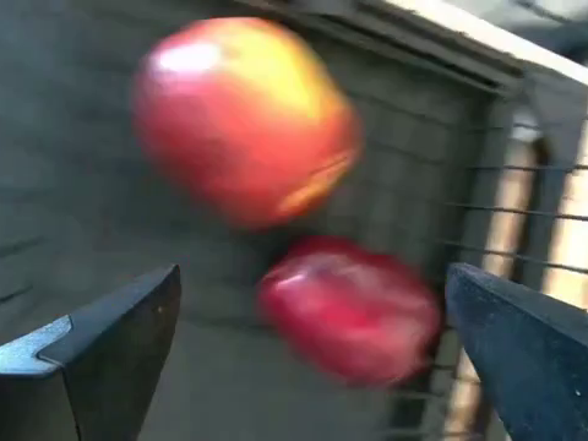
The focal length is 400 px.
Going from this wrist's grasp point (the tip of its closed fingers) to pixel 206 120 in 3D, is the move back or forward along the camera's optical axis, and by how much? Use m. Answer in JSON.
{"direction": "forward", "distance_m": 0.047}

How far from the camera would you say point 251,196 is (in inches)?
6.57

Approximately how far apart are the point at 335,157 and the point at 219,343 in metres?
0.133

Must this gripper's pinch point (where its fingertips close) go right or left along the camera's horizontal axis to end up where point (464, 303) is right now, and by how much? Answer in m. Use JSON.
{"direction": "right", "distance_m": 0.034}

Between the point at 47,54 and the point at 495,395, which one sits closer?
the point at 495,395

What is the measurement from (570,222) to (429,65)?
0.162 meters

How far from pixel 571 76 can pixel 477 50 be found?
0.084 m

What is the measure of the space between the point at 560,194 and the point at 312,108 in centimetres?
21.2

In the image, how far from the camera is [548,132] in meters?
0.272

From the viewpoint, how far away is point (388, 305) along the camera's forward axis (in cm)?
19.7

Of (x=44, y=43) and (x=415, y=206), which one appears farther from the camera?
(x=415, y=206)

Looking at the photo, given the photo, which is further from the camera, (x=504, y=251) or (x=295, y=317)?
(x=504, y=251)

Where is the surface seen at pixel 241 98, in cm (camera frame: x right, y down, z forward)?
(-2.0, -4.8, 15.5)

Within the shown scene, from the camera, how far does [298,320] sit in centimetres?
19.5

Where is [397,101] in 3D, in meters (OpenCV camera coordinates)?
(0.066, -0.076, 0.254)

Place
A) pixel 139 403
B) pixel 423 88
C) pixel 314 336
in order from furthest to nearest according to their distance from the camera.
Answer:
pixel 423 88
pixel 314 336
pixel 139 403

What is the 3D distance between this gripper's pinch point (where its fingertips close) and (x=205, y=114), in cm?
8.7

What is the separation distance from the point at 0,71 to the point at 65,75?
0.096 feet

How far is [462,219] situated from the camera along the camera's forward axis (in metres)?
0.273

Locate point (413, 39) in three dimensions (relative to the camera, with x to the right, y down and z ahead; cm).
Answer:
(7.1, -10.8, 23.7)

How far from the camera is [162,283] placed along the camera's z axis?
0.092 meters

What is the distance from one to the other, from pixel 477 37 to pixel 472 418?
257 mm

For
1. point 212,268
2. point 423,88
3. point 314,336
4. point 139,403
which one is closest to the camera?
point 139,403

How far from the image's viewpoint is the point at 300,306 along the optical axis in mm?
195

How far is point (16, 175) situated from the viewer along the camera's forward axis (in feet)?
0.645

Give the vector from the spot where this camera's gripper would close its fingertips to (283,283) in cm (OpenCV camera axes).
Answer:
(-1.4, 1.4, 9.1)

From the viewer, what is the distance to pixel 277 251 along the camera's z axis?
24.0cm
